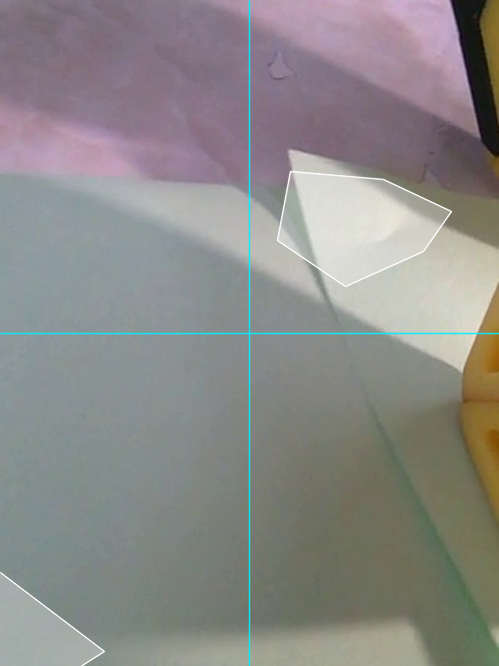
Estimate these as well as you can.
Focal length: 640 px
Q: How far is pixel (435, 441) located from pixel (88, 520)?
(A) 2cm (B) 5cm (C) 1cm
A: B
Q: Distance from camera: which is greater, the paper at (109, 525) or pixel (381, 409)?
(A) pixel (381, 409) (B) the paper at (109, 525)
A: A
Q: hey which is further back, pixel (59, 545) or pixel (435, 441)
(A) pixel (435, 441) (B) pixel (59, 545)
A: A
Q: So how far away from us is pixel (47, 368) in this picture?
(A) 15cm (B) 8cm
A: B
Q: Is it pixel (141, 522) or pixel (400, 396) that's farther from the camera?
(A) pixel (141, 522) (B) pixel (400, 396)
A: B
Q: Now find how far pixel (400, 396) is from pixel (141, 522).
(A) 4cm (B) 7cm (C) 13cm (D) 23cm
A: A
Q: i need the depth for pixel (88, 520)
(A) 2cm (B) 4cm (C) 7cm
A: C
